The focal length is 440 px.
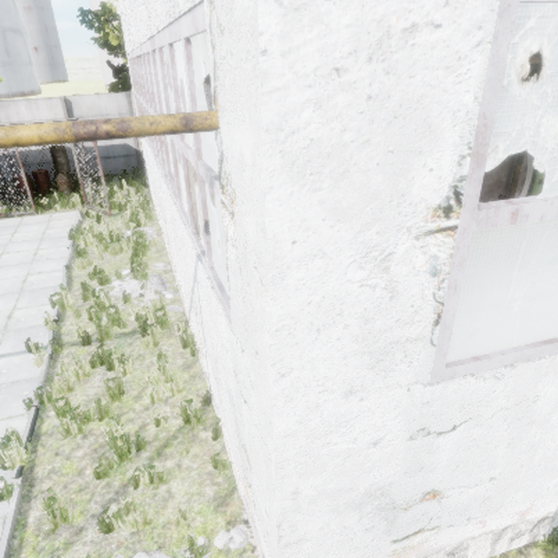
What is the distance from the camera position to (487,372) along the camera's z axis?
11.2 ft

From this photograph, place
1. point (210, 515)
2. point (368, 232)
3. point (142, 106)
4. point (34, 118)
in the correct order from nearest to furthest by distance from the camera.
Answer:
point (368, 232), point (210, 515), point (142, 106), point (34, 118)

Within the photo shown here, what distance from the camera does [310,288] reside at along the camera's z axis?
2582mm

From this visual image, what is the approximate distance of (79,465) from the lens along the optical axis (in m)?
5.94

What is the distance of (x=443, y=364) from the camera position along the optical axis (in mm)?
3271

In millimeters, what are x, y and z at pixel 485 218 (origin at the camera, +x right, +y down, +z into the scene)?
(1266, -363, 2831)

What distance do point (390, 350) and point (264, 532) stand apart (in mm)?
2376

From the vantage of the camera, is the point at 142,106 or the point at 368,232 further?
the point at 142,106

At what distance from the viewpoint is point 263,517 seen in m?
3.99

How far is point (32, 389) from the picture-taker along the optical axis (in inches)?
294

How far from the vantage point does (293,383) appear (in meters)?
2.84

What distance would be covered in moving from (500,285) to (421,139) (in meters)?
9.00

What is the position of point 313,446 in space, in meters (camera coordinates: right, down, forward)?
(0.24, 1.21, 3.14)

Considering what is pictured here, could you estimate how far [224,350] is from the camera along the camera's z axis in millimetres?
4678

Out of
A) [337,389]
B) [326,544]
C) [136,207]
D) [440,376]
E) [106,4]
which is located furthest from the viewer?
[106,4]

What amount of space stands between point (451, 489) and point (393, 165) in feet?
10.1

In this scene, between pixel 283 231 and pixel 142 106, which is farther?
pixel 142 106

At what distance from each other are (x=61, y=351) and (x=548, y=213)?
8240mm

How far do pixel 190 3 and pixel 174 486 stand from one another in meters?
5.30

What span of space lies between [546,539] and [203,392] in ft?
16.5

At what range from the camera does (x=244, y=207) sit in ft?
8.92

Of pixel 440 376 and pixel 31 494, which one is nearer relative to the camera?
pixel 440 376

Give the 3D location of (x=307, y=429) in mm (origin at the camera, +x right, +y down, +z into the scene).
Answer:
(196, 1061, 3057)
